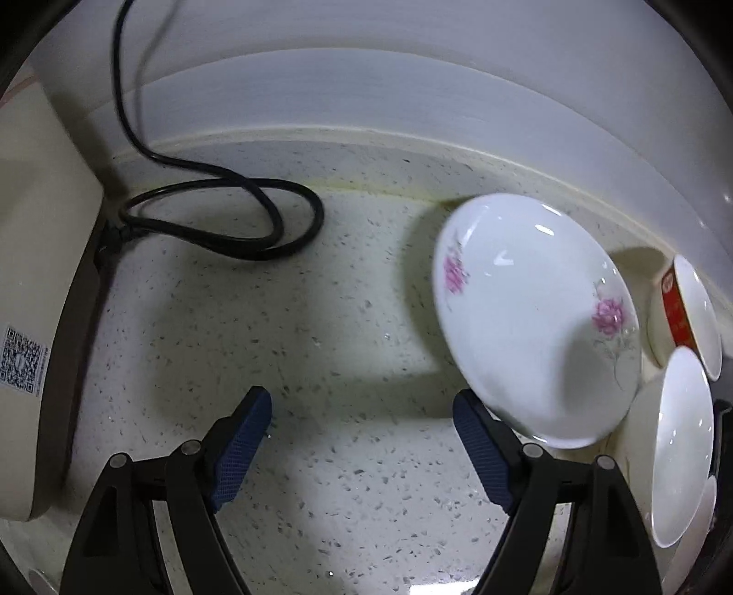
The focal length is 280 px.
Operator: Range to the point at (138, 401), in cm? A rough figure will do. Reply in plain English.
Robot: The distance from the camera to the point at (138, 401) is 11 cm.
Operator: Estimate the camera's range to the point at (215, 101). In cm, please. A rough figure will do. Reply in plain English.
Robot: Measured from the camera, the point at (215, 101) is 14 cm away.
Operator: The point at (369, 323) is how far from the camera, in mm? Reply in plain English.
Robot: The point at (369, 323) has a depth from the camera of 145 mm.
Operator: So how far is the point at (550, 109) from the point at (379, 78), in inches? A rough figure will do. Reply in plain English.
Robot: Measured point to point, the point at (550, 109) and the point at (379, 78) are 4 in apart.
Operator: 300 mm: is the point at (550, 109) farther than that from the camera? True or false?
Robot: False.
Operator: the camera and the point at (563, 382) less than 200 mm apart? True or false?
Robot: True.
